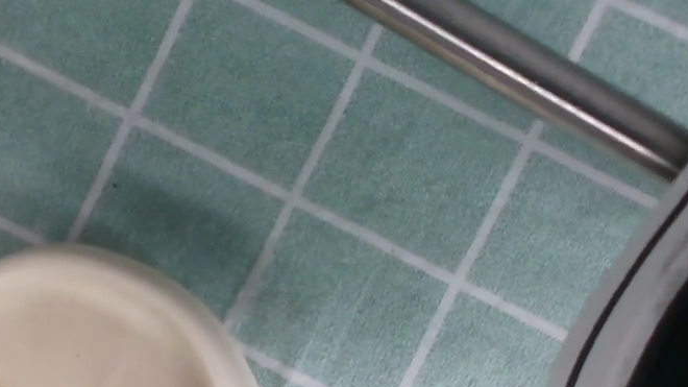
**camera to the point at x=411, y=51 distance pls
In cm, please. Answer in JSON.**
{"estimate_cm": 24.4}

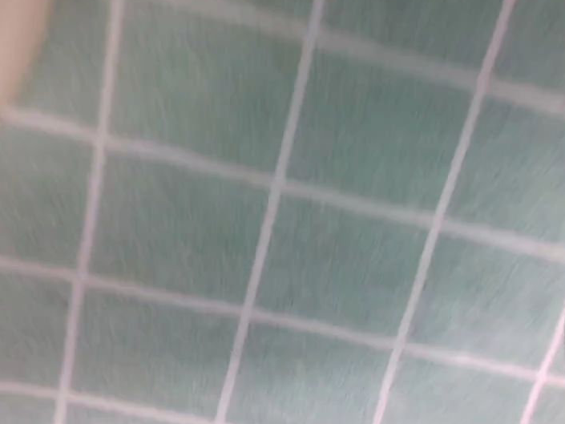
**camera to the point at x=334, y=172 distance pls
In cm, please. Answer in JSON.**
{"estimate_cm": 20.3}

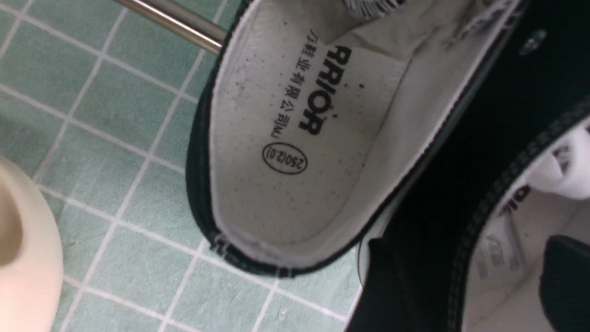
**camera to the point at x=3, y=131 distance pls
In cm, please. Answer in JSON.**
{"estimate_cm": 22.8}

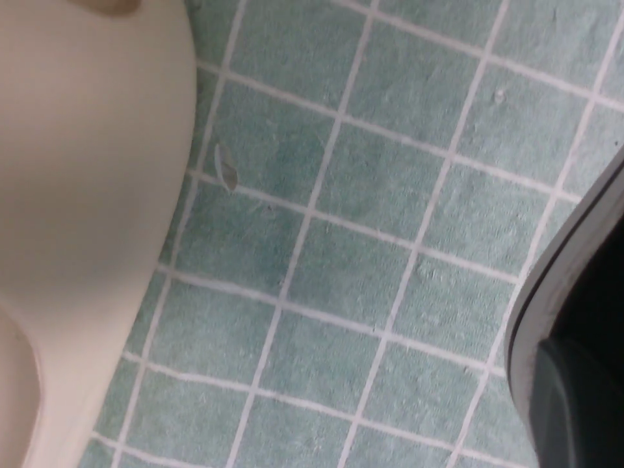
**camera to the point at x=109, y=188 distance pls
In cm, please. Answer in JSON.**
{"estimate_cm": 20.1}

